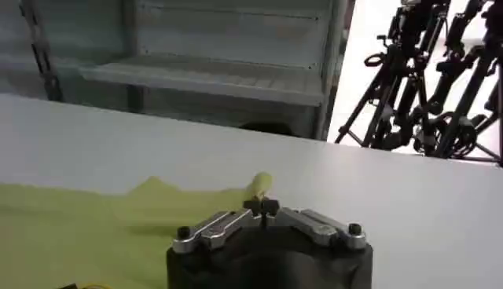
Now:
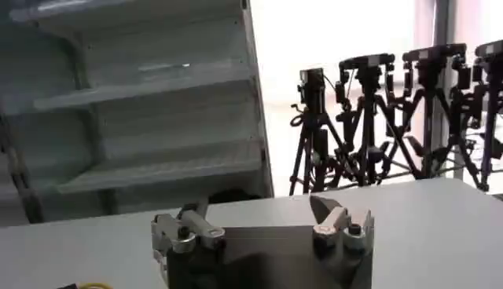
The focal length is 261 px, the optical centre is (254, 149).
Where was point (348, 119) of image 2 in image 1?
[451, 72]
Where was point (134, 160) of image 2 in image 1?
[170, 62]
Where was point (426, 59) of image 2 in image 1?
out of view
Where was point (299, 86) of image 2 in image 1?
[400, 10]
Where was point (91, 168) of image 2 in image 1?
[122, 60]
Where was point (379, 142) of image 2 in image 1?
[473, 113]
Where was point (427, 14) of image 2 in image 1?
out of view
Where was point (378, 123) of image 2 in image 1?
[484, 88]
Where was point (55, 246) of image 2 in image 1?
[49, 134]
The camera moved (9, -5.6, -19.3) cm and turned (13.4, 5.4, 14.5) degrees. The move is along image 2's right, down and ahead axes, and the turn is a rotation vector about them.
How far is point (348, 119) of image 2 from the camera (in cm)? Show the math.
Same point in image 1: (451, 72)
Lens distortion: small
With the camera's turn undone = (451, 72) rotated by (-13.4, -5.4, -14.5) degrees = (391, 99)
Shift in x = 391 - 348 = 43 px
Pixels from centre = 391 - 254 = 137 px
Depth = (focal length * move right - pixels from centre * move ahead) / shift = (261 * 9 - 137 * (-19.3)) / 43 = (2349 - (-2644.1)) / 43 = 4993.1 / 43 = 116.1 cm
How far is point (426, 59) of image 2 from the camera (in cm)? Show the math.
Same point in image 1: out of view, so can't triangulate
Depth ≈ 111.9 cm
